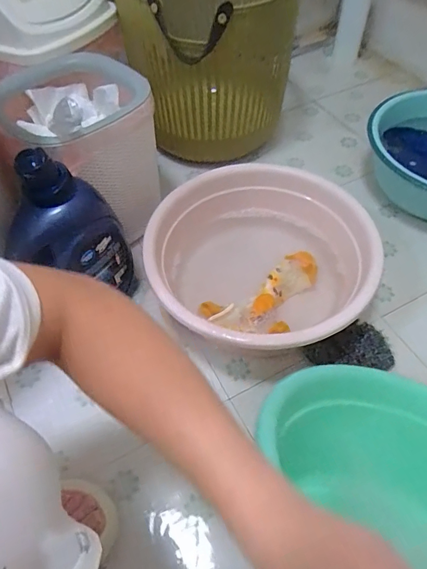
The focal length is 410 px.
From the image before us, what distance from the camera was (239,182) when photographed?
0.727m

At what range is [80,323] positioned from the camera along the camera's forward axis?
26.5cm

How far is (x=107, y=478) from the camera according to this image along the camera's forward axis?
22.47 inches

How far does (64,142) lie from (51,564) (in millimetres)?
510

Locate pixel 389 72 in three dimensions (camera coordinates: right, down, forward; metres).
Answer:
(0.494, -0.596, 1.136)

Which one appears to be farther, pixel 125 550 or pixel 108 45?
pixel 108 45

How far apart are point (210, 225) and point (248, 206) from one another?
0.257 feet

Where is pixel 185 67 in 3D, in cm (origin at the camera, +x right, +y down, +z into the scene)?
(-5.1, -39.4, 73.4)

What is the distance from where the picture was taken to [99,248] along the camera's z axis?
1.933ft

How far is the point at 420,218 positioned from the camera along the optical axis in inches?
31.74

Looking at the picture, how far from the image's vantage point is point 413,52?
1062 millimetres

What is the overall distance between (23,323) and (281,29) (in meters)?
0.661

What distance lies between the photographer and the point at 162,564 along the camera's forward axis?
1.642 ft

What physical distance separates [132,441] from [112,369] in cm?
37.7

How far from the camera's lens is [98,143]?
0.591 metres

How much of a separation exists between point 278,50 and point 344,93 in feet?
1.577

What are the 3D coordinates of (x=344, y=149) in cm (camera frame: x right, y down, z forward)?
(31.8, -32.8, 98.4)

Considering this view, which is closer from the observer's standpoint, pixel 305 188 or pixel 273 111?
pixel 305 188

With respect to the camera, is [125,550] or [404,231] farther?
[404,231]

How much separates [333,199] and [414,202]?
219 millimetres

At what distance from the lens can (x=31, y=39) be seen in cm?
68.0

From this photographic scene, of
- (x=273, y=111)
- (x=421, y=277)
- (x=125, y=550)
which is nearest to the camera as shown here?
(x=125, y=550)

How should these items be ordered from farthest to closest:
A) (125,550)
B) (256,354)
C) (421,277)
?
(421,277) → (256,354) → (125,550)
